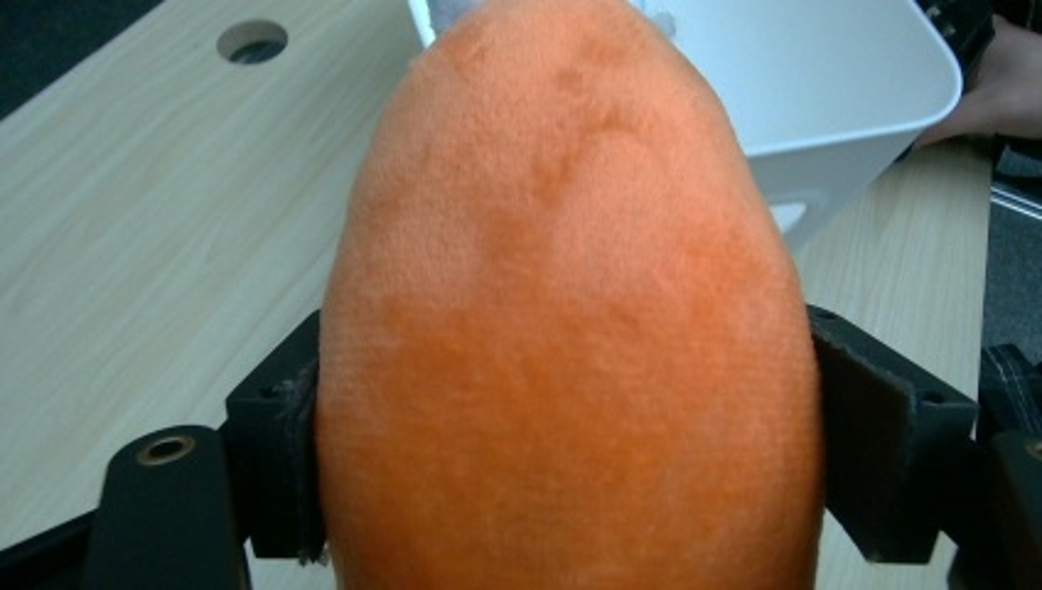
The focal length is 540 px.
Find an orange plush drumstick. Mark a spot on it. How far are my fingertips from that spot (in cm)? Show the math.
Where the fingertips would meet: at (566, 330), depth: about 11.4 cm
Orange plush drumstick: at (568, 421), depth: about 6.0 cm
Ahead = object depth - fingertip depth = 6.0 - 11.4 = -5.4 cm
Right of the fingertips: about -0.4 cm
Down from the fingertips: about 0.7 cm
Total distance = sqrt(ahead^2 + right^2 + down^2) = sqrt((-5.4)^2 + (-0.4)^2 + 0.7^2) = 5.5 cm
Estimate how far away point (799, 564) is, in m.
0.07
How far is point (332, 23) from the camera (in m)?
0.39
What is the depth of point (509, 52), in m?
0.07
